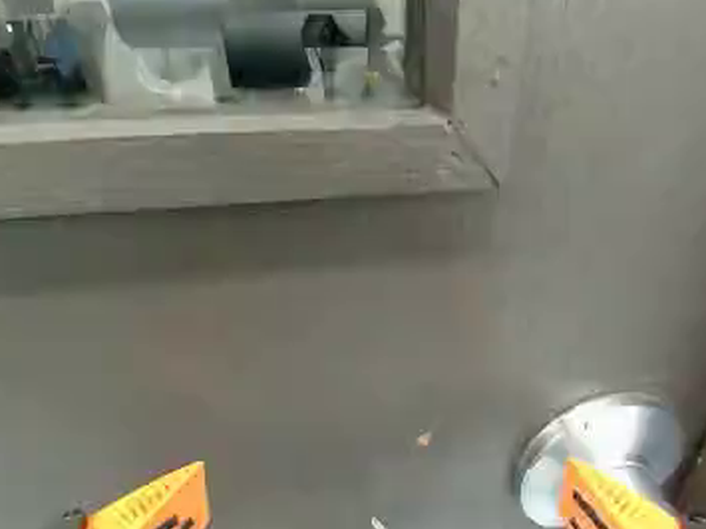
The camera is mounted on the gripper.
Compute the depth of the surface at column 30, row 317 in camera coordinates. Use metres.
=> 0.158 metres.
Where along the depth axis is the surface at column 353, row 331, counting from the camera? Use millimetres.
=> 176 millimetres.
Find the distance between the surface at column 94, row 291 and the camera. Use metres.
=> 0.158 metres.
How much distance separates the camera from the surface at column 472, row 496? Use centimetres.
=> 22.0 centimetres.
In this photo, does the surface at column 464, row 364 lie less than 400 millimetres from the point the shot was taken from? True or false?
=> True.
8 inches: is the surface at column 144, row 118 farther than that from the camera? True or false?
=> False.
